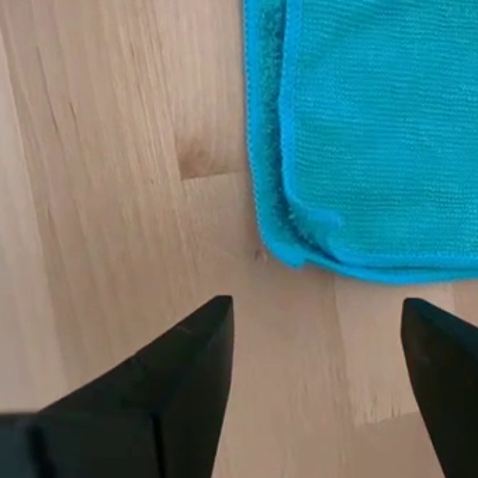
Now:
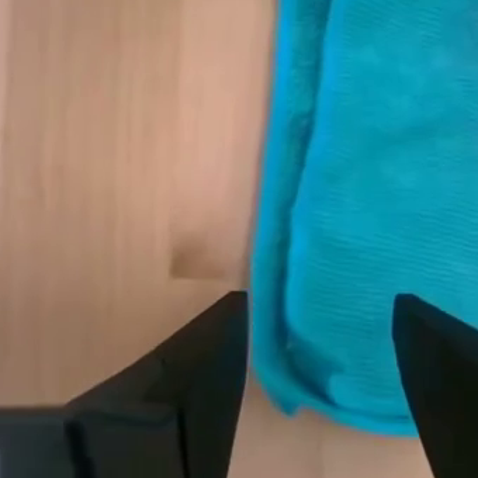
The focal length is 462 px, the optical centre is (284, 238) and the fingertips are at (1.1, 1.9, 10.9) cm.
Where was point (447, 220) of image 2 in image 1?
[422, 88]
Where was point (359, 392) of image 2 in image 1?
[358, 248]
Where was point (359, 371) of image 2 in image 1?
[356, 230]
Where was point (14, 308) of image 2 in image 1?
[59, 227]
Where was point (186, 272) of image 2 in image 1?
[194, 172]
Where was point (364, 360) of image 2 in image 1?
[361, 221]
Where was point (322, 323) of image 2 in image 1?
[317, 193]
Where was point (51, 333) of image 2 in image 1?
[94, 243]
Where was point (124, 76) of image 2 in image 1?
[103, 2]
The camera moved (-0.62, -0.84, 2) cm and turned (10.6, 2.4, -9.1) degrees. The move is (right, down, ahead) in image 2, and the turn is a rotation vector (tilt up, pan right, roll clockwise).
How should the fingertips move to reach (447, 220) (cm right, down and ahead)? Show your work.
Same point in image 1: (422, 88)
Lens distortion: small
Without the rotation = (422, 88) rotated by (-10.6, -2.4, 9.1) degrees = (411, 200)
Shift in x = 411 - 447 = -36 px
Pixels from centre = 411 - 284 = 127 px
Depth = (focal length * move right - pixels from centre * move ahead) / shift = (462 * (-0.62) - 127 * 2) / (-36) = (-286.44 - 254) / (-36) = -540.44 / (-36) = 15.0 cm
Right of the camera = (x - centre x) * depth / focal length = (447 - 284) * 15.0 / 462 = 5.3 cm
Down from the camera = (y - centre y) * depth / focal length = (220 - 238) * 15.0 / 462 = -0.6 cm
Offset = (right, down, depth) - fingertips = (5.3, -0.6, 15.0) - (1.1, 1.9, 10.9) = (4.2, -2.5, 4.1) cm
Is that point where the fingertips would close? no
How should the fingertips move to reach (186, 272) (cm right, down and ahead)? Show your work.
Same point in image 1: (194, 172)
Lens distortion: small
Without the rotation = (194, 172) rotated by (-10.6, -2.4, 9.1) degrees = (180, 243)
Shift in y = 243 - 272 = -29 px
Pixels from centre = 243 - 238 = 5 px
Depth = (focal length * move down - pixels from centre * move ahead) / shift = (462 * (-0.84) - 5 * 2) / (-29) = (-388.08 - 10) / (-29) = -398.08 / (-29) = 13.7 cm
Right of the camera = (x - centre x) * depth / focal length = (186 - 284) * 13.7 / 462 = -2.9 cm
Down from the camera = (y - centre y) * depth / focal length = (272 - 238) * 13.7 / 462 = 1.0 cm
Offset = (right, down, depth) - fingertips = (-2.9, 1.0, 13.7) - (1.1, 1.9, 10.9) = (-4.0, -0.9, 2.8) cm
Is that point where the fingertips would close? no
